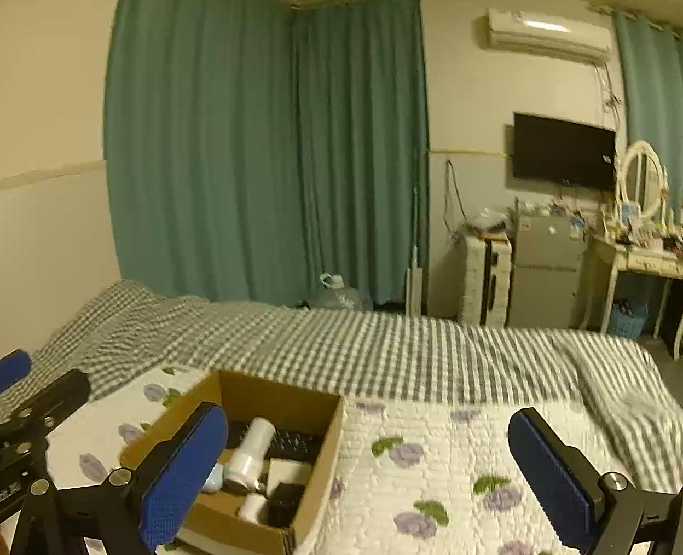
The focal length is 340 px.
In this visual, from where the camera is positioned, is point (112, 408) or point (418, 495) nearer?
point (418, 495)

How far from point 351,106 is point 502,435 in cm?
230.4

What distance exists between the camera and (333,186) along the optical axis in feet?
7.872

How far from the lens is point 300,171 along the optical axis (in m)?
2.380

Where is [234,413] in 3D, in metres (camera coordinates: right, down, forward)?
(-0.158, 0.192, 0.444)

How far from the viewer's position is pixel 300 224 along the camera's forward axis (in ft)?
8.146

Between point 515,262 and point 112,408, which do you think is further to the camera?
point 515,262

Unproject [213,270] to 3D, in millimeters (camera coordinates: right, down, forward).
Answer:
(-634, -42, 1588)

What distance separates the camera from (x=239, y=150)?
1710 millimetres

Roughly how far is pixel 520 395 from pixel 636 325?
1794 millimetres

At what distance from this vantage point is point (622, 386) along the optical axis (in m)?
0.416

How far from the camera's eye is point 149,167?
1.172 metres

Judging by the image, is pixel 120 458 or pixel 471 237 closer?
pixel 120 458

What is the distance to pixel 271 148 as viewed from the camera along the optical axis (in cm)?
201.8

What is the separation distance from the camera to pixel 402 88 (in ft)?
6.697

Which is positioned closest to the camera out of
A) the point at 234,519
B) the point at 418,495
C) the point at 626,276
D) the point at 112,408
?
the point at 234,519

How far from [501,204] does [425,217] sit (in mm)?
520

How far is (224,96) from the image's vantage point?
1.512 metres

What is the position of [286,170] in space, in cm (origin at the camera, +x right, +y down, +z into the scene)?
(-38.4, -73.9, 223.4)

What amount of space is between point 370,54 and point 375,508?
8.256ft

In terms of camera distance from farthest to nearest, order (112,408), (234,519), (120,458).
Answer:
(112,408)
(120,458)
(234,519)

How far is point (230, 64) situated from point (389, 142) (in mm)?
1186

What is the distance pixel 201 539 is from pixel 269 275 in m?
1.917
